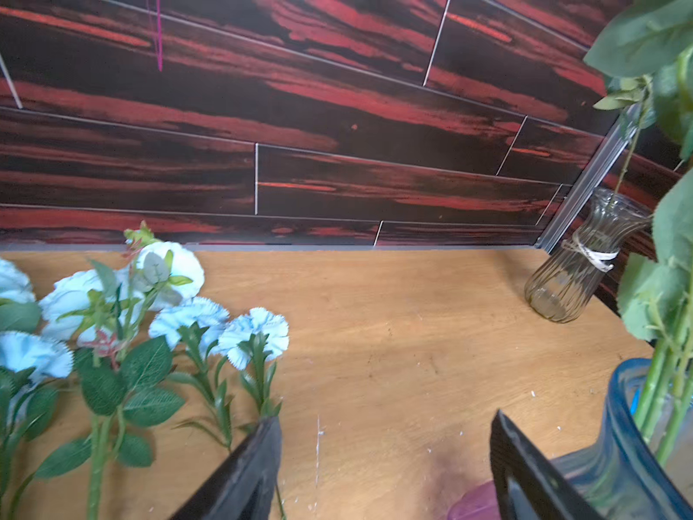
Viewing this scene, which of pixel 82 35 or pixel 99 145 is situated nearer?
pixel 82 35

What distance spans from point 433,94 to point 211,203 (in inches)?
14.10

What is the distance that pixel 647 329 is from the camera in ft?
0.42

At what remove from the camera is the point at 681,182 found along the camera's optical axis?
0.12 metres

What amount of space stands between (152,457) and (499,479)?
27.4 cm

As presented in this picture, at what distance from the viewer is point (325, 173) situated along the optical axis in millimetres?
461

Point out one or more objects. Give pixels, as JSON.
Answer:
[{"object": "glass vase", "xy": [618, 449]}]

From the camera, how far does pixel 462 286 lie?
518 mm

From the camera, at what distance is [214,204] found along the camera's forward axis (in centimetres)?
44.4

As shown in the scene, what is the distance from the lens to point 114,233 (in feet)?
1.42

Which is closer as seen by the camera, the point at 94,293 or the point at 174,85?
the point at 94,293

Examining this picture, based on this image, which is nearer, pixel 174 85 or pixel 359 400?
pixel 359 400

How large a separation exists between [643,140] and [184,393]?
895 mm

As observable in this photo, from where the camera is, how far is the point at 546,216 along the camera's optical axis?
0.69 meters

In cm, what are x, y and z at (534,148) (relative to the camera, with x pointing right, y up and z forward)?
(37.8, 20.8, 54.5)

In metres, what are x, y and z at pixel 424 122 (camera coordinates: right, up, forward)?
(0.126, 0.203, 0.451)

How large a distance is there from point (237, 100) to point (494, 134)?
1.370ft

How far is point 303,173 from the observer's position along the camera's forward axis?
1.481 ft
